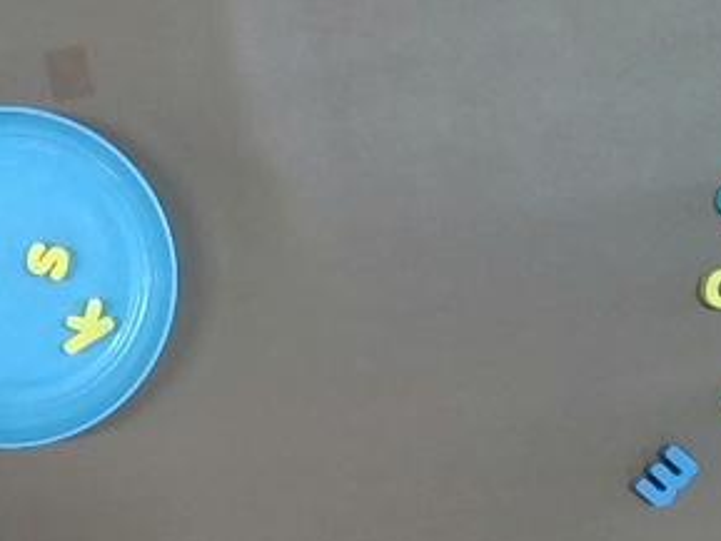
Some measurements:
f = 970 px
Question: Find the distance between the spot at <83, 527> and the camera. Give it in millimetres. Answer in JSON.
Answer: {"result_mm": 570}

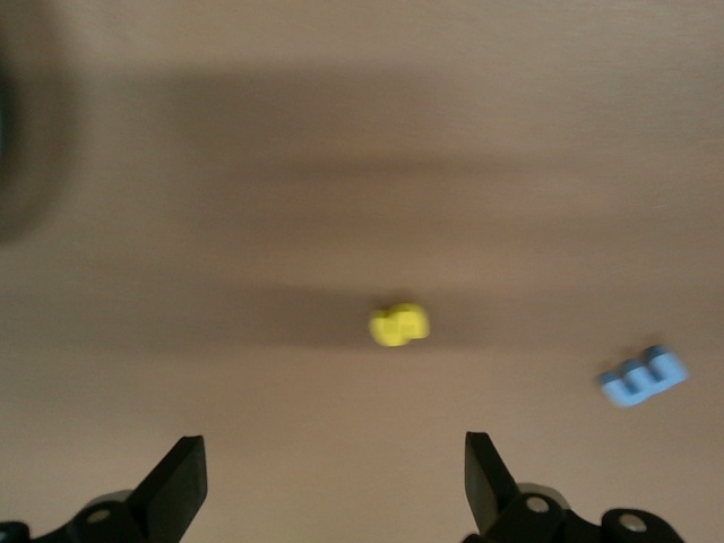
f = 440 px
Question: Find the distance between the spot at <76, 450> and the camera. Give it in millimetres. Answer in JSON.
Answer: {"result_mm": 296}

